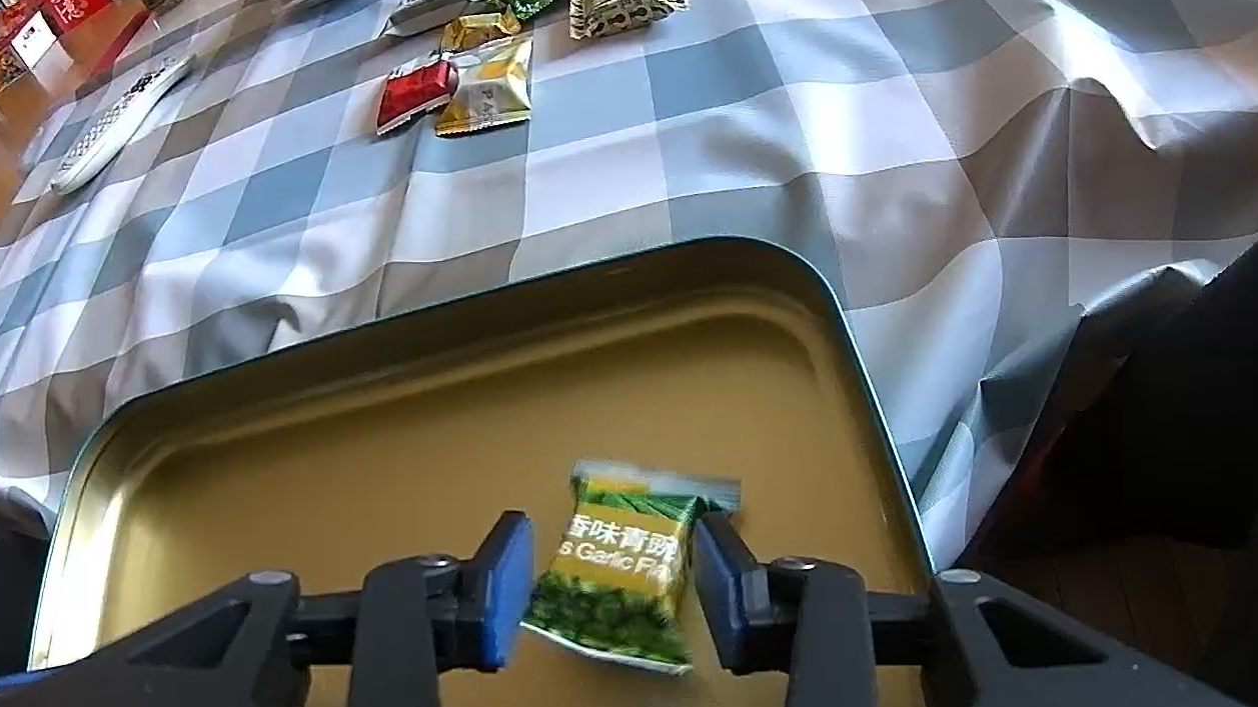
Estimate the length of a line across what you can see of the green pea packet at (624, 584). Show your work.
Physical span ≈ 5.4 cm
Opposite edges: (602, 660), (658, 471)
Span in the image = √((658 - 602)² + (660 - 471)²) = 197 px
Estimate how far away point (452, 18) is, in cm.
46.0
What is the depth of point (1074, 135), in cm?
25.9
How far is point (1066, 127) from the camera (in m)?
0.258
